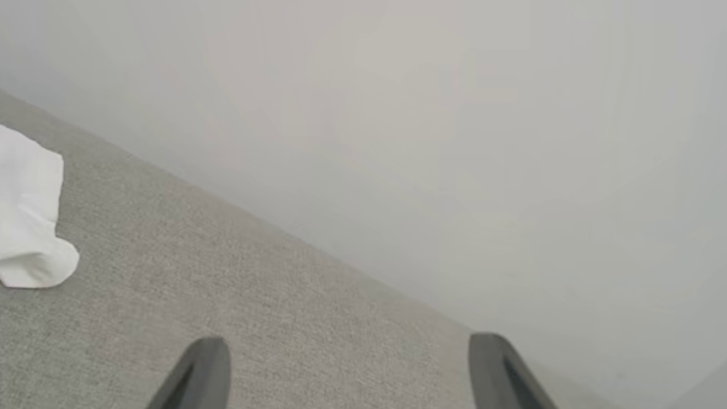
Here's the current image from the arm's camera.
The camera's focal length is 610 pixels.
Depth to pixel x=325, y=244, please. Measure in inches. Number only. 25.3
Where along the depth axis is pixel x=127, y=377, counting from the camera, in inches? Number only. 9.7
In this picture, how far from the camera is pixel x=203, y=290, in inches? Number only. 12.5
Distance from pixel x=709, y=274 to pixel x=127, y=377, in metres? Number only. 0.667
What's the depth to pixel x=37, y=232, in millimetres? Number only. 267
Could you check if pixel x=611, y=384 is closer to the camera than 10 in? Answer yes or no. no
